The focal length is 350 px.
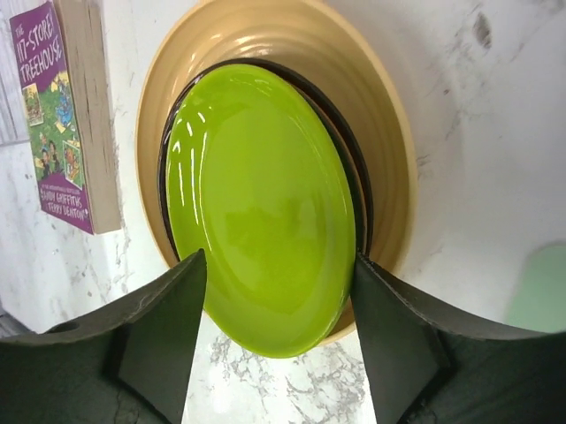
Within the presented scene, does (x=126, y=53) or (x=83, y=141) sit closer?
(x=126, y=53)

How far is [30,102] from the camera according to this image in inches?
13.69

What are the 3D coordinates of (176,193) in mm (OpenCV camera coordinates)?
(-69, -13, 228)

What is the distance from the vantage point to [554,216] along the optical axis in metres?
0.136

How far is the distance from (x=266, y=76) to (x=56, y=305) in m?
0.513

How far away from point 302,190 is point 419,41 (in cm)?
8.4

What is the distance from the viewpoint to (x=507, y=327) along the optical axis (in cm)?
7.3

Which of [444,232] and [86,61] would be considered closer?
[444,232]

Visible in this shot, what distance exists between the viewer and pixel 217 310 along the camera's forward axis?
21.4cm

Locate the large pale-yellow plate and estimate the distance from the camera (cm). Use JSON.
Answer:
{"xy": [376, 106], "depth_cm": 15.1}

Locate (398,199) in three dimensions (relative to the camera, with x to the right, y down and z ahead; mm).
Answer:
(51, -6, 150)

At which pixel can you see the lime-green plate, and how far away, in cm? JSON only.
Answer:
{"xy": [261, 203], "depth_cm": 19.1}

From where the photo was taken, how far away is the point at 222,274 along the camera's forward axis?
0.218m

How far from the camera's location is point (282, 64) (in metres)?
0.181

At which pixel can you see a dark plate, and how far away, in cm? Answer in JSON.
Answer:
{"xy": [356, 181], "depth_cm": 14.5}

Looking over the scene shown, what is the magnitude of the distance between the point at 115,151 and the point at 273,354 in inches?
9.42

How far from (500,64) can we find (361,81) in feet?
0.177

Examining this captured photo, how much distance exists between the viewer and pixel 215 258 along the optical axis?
222 millimetres

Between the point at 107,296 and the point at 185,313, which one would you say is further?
the point at 107,296

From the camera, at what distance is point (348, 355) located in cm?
20.9
